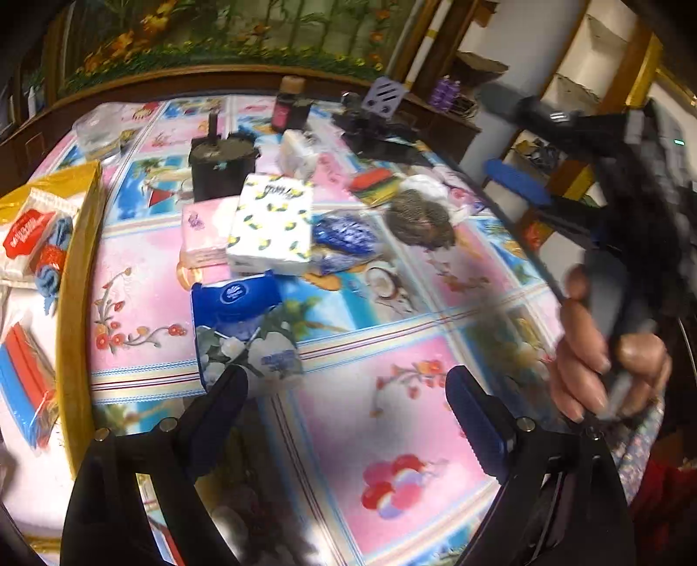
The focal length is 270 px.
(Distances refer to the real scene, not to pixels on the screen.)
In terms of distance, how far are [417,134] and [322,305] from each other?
481mm

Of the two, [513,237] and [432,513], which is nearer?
[432,513]

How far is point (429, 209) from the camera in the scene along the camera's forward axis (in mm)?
254

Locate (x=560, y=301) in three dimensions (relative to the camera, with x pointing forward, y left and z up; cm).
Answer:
(32.2, -33.4, -1.3)

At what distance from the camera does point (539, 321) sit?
0.276 metres

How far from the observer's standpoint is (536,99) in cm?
6.9

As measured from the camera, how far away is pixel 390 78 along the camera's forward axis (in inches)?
43.56

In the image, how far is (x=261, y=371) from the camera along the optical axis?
0.132 m

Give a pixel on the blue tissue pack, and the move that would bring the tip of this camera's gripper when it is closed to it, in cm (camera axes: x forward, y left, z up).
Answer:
(244, 331), offset (1.1, 5.7, 1.3)

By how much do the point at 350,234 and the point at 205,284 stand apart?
11.4 centimetres

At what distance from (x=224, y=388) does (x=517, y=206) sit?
155.5 centimetres

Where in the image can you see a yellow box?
(76, 279)

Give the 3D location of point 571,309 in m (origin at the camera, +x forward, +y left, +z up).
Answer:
(0.118, -0.133, -0.010)

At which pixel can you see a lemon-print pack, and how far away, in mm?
(272, 224), 164 mm

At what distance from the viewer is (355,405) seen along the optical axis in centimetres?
16.0

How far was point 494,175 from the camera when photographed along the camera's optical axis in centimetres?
17.3

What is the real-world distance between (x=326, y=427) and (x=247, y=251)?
0.115 m

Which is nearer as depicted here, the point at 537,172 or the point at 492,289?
the point at 492,289

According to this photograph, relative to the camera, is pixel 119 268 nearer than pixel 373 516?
No

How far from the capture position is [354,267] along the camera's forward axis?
0.231 metres

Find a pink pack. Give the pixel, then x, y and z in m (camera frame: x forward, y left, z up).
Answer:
(205, 233), at (0.173, 0.104, 0.043)
